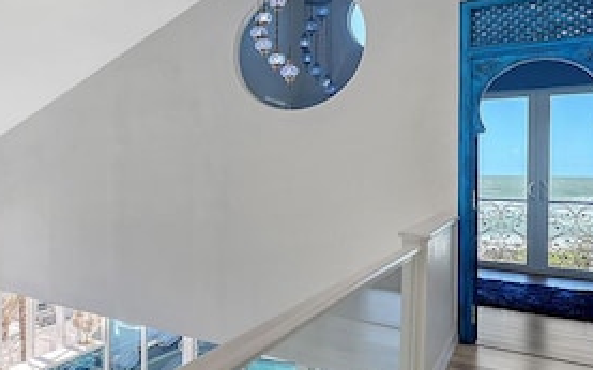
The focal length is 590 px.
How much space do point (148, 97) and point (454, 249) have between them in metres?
3.29

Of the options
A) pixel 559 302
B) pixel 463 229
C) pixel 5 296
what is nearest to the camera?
pixel 463 229

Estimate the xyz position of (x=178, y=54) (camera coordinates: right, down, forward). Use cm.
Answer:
(-121, -131, 591)

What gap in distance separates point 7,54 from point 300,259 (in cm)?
331

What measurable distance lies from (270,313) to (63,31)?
3260mm

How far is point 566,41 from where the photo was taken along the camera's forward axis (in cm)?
469

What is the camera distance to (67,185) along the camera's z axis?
6.48 meters

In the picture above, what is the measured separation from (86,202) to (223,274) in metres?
1.92

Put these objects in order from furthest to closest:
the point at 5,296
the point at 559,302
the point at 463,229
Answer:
the point at 5,296 → the point at 559,302 → the point at 463,229

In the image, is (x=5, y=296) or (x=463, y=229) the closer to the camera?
(x=463, y=229)

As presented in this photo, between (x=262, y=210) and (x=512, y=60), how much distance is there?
2232 millimetres

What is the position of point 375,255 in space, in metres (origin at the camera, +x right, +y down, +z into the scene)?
(0.59, 0.60, 5.15)

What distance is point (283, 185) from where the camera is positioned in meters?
5.46

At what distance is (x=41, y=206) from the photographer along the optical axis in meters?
6.66

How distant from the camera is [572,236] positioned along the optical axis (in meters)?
6.23

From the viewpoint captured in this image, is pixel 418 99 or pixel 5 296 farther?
pixel 5 296

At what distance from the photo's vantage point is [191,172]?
230 inches

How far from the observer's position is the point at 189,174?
585 centimetres

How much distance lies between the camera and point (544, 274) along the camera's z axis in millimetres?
6306

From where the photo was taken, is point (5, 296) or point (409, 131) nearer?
point (409, 131)

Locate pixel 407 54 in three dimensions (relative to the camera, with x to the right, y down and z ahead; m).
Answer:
(0.79, -1.01, 5.09)

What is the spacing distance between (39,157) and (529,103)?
5215mm

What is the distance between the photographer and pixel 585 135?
20.2ft
